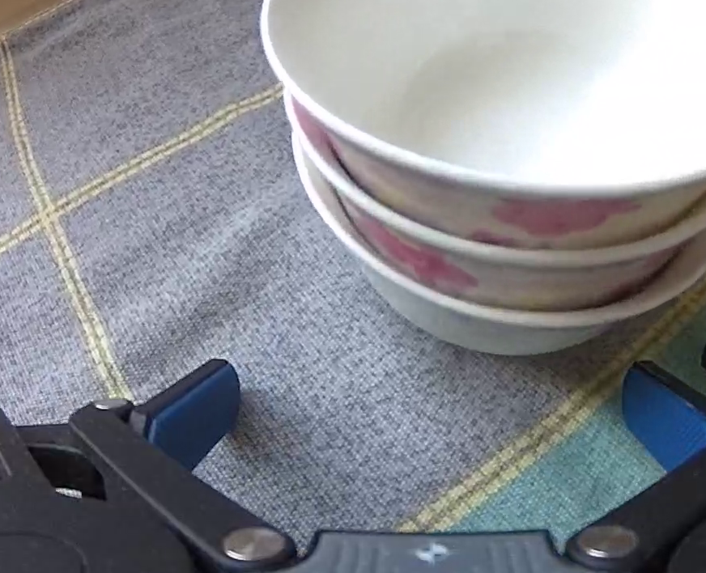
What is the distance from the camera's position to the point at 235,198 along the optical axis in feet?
0.61

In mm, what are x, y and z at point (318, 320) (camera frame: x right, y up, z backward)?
(-9, -9, -161)

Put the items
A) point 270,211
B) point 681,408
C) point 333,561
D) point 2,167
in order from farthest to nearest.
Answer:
point 2,167, point 270,211, point 681,408, point 333,561

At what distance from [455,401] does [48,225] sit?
0.474 ft

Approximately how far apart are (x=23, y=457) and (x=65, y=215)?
0.13 meters

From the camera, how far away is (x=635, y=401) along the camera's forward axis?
12.6 cm

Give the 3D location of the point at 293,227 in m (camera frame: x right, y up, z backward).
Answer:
(-0.018, 0.017, -0.178)

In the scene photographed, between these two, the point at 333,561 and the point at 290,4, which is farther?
the point at 290,4

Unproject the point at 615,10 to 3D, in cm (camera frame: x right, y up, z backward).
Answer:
(6.3, 6.7, -12.4)

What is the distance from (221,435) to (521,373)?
0.07 m

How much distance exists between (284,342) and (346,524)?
0.05 metres

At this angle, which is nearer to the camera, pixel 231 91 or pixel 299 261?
pixel 299 261

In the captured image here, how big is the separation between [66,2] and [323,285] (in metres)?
0.23

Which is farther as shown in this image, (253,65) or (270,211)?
(253,65)

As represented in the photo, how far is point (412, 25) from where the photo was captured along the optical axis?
0.13m

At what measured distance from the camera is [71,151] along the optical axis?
0.20m

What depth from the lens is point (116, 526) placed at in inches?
2.44

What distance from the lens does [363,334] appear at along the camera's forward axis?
0.16 metres

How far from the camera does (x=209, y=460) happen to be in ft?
0.47

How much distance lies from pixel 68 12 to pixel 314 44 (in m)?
0.22

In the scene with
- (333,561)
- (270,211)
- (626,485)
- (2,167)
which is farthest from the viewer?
(2,167)

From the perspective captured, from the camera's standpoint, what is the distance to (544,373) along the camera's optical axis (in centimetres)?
14.7

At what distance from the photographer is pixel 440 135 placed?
143 mm
